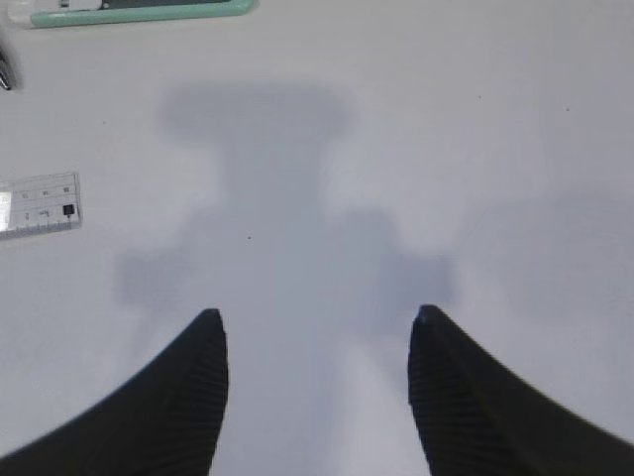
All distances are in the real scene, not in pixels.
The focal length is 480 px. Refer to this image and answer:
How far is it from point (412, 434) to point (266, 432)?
0.07m

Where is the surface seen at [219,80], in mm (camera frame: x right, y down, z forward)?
(-53, -73, 257)

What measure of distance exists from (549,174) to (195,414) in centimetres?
20.7

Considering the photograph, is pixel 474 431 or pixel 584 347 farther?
pixel 584 347

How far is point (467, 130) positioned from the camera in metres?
0.24

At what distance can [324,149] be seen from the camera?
248mm

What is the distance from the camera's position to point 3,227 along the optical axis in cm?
24.7

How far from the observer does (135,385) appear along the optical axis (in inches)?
3.26

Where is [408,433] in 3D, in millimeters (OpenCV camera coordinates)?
(41, 97, 223)

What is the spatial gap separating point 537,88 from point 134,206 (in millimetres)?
212

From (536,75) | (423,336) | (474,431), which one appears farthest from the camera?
(536,75)

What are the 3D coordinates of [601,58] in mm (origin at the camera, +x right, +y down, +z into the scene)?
(142, -81, 246)

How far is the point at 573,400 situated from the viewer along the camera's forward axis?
22.1 cm

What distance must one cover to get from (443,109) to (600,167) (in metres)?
0.08

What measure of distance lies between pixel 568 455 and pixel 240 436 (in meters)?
0.19

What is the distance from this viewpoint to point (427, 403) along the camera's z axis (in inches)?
4.05

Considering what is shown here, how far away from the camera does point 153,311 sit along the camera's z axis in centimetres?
23.9

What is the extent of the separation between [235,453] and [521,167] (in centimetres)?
19.2

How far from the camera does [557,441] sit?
6.6 cm

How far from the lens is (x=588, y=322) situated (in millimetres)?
226

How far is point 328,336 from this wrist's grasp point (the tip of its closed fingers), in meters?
0.12

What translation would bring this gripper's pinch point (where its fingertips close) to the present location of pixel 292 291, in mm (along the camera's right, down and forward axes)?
(-12, 9, 115)

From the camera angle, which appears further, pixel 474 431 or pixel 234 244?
pixel 234 244

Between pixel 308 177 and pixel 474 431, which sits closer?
pixel 474 431

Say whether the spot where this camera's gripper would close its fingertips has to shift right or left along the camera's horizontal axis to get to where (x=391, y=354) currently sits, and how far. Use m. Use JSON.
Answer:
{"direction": "right", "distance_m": 0.035}

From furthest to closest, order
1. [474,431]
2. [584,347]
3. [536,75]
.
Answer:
[536,75] → [584,347] → [474,431]

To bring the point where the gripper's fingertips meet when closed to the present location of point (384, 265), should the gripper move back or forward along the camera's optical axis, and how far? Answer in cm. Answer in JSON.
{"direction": "forward", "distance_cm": 11.5}
